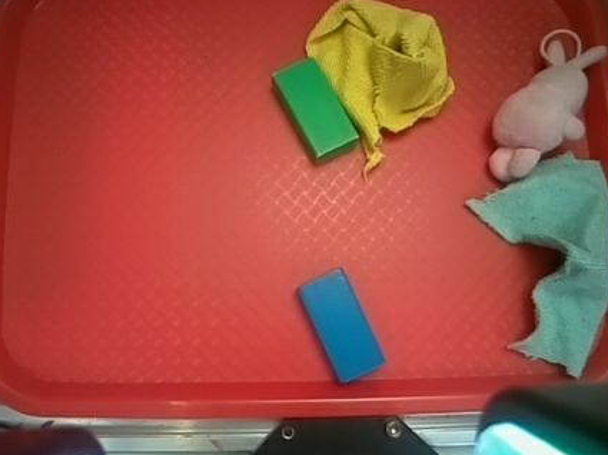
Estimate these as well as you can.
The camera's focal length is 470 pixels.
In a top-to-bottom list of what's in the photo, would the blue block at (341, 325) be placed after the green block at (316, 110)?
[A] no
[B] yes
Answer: B
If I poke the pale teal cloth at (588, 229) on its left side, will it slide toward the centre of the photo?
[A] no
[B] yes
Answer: A
